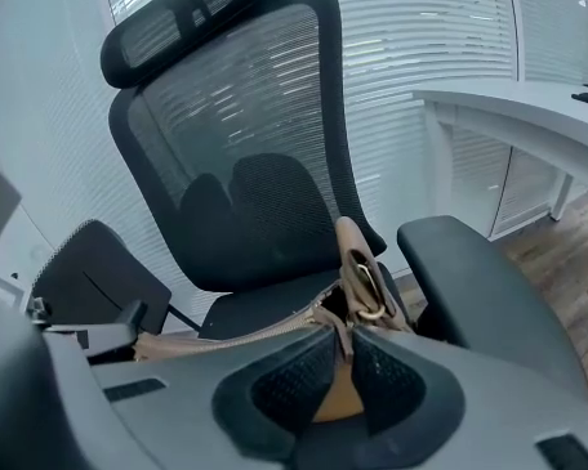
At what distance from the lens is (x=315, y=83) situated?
25.7 centimetres

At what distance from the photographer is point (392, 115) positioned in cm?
41.3

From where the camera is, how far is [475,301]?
103mm

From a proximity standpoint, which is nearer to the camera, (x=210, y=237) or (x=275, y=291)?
(x=210, y=237)

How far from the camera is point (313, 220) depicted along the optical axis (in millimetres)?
360

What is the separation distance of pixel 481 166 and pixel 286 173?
689 mm

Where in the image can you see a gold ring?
[365, 277]

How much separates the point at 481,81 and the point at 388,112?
0.314 m

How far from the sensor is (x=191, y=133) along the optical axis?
337 mm

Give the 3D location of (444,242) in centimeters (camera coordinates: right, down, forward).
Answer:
(14.6, 0.9, 15.5)

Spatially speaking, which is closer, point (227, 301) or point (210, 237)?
point (210, 237)

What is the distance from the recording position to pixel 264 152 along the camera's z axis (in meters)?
0.322

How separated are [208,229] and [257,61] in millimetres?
329

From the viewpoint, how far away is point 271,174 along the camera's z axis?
335 millimetres

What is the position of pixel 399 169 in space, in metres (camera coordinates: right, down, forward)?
(0.306, -0.199, 0.503)

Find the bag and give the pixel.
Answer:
(227,341)

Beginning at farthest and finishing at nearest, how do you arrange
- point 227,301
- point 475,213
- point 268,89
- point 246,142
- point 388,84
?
point 475,213 > point 227,301 > point 388,84 > point 246,142 > point 268,89

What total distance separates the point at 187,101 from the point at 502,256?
0.518 meters

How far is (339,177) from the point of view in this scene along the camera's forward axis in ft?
1.007
